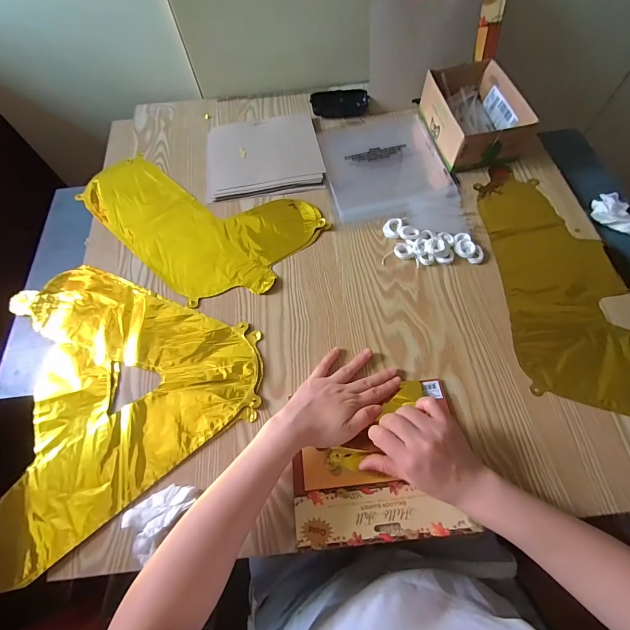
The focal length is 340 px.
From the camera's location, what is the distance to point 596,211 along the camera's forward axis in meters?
0.539

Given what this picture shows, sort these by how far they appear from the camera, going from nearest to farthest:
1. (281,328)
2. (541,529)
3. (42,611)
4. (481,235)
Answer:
(541,529)
(281,328)
(481,235)
(42,611)

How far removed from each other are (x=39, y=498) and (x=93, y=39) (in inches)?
38.12

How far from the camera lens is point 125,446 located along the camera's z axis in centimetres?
41.5

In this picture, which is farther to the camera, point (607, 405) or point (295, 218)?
point (295, 218)

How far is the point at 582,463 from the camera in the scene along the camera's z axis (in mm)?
383

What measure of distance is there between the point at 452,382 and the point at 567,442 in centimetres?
14.0

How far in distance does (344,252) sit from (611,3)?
815 mm

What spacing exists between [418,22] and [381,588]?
0.841 metres

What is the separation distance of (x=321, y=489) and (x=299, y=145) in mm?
573

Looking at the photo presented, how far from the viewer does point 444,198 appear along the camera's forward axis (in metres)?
0.564

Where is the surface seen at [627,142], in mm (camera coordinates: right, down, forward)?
(1240, -682, 1340)

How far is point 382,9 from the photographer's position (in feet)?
1.905

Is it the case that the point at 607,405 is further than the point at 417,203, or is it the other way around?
the point at 417,203

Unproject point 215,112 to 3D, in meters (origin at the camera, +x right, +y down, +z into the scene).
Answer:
(-0.205, -0.417, 0.698)

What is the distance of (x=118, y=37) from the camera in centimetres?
80.5

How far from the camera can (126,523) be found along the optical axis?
0.364 metres

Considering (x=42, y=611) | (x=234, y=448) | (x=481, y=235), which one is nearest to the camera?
(x=234, y=448)

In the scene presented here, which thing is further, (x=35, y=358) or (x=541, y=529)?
(x=35, y=358)

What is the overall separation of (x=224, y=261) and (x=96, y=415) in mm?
271

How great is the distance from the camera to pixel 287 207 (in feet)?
1.870

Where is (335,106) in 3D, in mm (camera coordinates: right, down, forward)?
(42, -419, 678)

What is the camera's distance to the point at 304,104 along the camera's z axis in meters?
0.686
